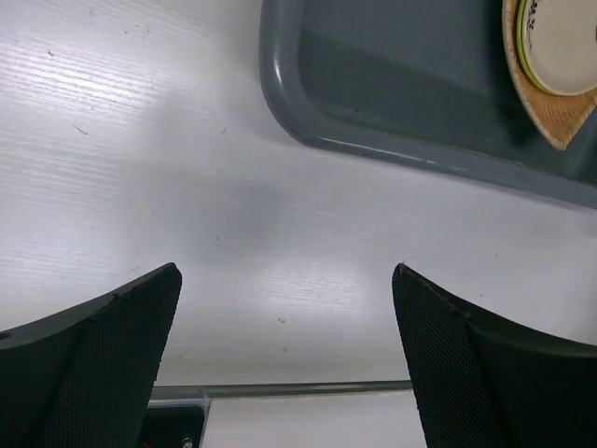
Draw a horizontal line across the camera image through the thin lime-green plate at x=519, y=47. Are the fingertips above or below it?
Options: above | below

below

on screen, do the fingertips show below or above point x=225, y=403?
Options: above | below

above

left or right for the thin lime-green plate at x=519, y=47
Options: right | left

right

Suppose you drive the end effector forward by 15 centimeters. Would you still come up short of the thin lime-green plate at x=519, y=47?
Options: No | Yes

Yes

